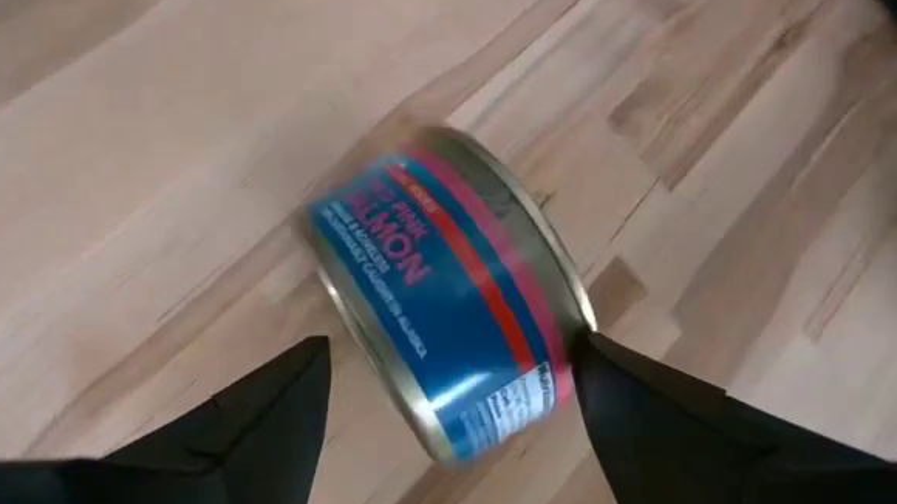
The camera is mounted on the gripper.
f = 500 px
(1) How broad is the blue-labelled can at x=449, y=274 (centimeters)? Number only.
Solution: 4.6
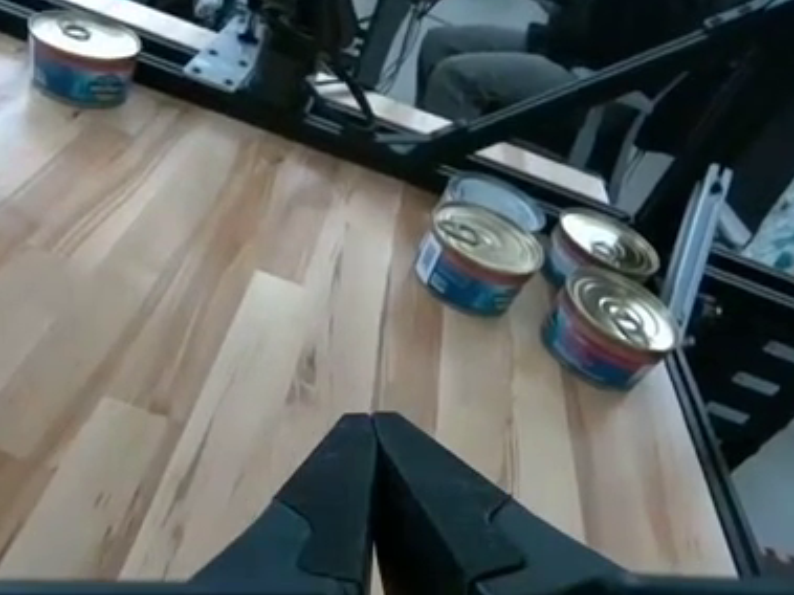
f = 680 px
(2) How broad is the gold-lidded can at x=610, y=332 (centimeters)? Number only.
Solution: 7.7
